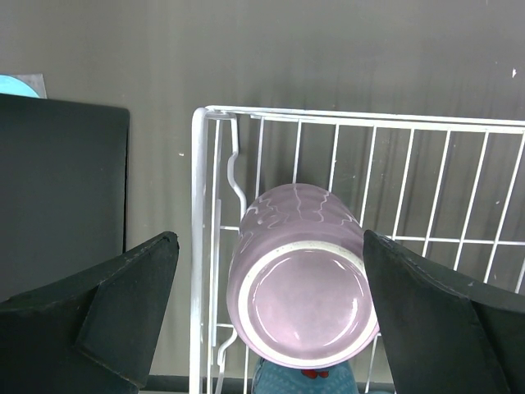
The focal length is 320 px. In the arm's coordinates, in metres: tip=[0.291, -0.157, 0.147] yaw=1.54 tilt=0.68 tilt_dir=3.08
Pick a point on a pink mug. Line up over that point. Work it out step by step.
Pink mug: at (303, 283)
Going straight down, the gripper lands at: (268, 227)
Offset right in the picture ≈ 0.018 m
Offset up in the picture ≈ -0.024 m
Picture right, in the arm's axes = (cos(yaw), sin(yaw)) = (cos(1.54), sin(1.54)) = (0.031, 1.000)
Picture up, in the arm's axes = (-sin(yaw), cos(yaw)) = (-1.000, 0.031)
Move = offset right * picture right + offset up * picture up = 0.018 * (0.031, 1.000) + (-0.024) * (-1.000, 0.031) = (0.025, 0.017) m
Goal = tip + move = (0.291, -0.157) + (0.025, 0.017) = (0.316, -0.140) m
Distance to move = sqrt(0.025^2 + 0.017^2) = 0.030 m
Already lined up (within 0.02 m)? 0.030 >= 0.02, so no
